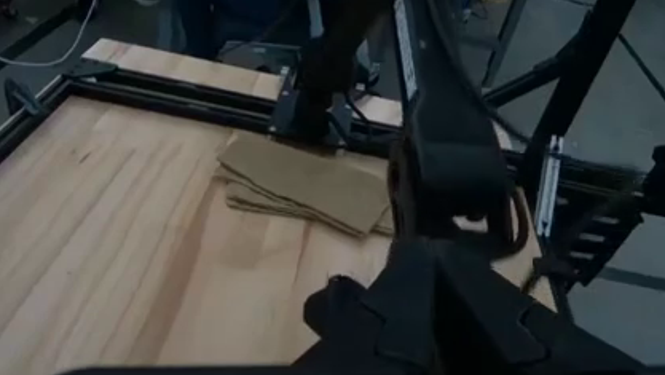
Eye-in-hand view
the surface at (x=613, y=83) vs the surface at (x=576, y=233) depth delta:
2761 mm.
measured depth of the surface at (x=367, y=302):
75 mm.
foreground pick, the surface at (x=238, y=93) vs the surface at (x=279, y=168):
The surface at (x=279, y=168).
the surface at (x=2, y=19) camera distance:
2540 mm.
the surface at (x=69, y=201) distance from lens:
653 mm.
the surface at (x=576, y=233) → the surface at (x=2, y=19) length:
2723 mm.
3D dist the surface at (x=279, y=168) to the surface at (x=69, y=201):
263 mm.
